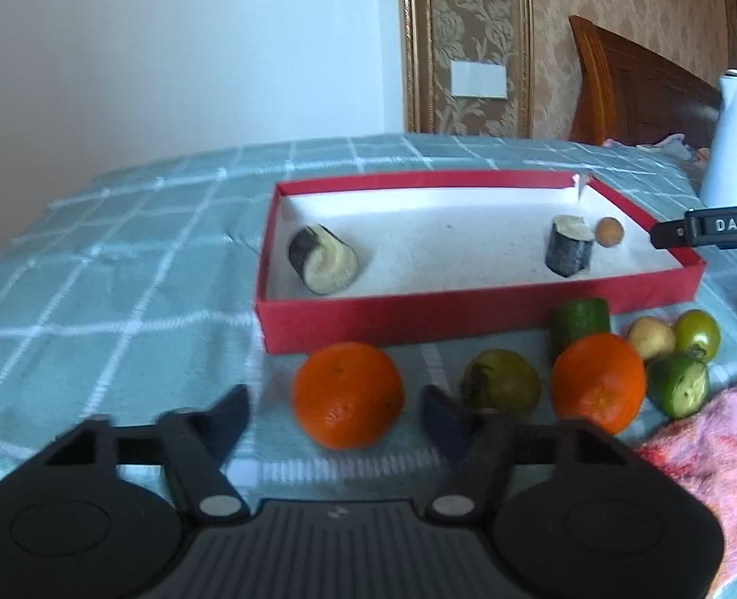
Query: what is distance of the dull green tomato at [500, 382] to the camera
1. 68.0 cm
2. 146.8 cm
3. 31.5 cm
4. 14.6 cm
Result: 4
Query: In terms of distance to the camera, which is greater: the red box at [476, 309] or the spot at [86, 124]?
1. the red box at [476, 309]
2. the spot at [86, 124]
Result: 2
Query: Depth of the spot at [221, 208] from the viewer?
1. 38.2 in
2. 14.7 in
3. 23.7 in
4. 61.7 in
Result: 2
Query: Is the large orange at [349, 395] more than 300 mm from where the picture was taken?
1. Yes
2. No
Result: 2
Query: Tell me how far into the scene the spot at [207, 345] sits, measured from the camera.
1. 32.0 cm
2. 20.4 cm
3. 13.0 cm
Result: 2
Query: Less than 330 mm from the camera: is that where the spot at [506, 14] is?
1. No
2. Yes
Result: 1
